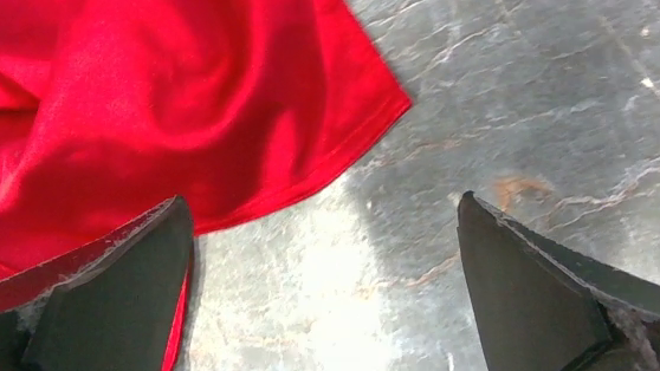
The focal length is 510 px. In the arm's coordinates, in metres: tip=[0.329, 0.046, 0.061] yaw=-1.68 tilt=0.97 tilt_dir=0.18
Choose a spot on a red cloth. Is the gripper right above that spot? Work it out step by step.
Red cloth: pixel (123, 60)
Spot straight below the gripper: (377, 196)
Error right in the image: about -0.070 m
Error up in the image: about 0.048 m
Image right, in the arm's axes = (cos(yaw), sin(yaw)) = (cos(-1.68), sin(-1.68)) = (-0.109, -0.994)
Image up, in the arm's axes = (-sin(yaw), cos(yaw)) = (0.994, -0.109)
Move = error right * image right + error up * image up = -0.070 * (-0.109, -0.994) + 0.048 * (0.994, -0.109) = (0.055, 0.064) m
Goal = tip + move = (0.329, 0.046) + (0.055, 0.064) = (0.384, 0.110) m
Distance to move = sqrt(0.055^2 + 0.064^2) = 0.084 m
Lined up (within 0.02 m)? 0.084 >= 0.02, so no
